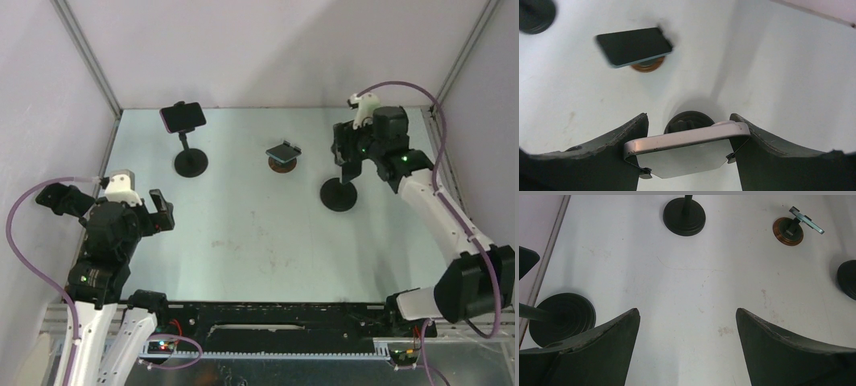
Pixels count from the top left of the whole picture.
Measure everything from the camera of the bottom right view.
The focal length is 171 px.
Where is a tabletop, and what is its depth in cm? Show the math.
Position in the image: (710, 282)
Edges: (540, 290), (840, 290)
Size in pixels = 840 - 540 = 300 px
Actual size ≈ 73.1 cm
Depth = focal length * actual size / size in pixels = 171 * 73.1 / 300 = 41.7 cm
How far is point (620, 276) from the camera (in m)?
0.38
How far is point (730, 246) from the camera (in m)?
0.45
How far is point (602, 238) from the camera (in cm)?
40.4
